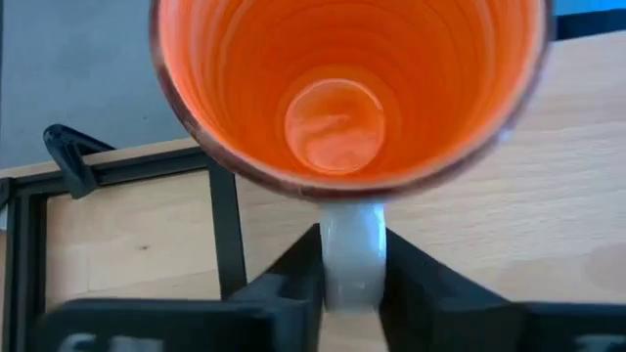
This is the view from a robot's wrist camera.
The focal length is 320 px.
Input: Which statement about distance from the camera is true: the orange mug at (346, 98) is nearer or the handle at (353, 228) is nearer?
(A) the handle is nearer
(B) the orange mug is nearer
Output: A
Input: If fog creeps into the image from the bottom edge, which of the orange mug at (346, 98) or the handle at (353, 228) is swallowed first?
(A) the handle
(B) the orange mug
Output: A
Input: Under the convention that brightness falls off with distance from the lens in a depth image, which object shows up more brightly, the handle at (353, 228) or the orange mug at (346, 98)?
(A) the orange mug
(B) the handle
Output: B
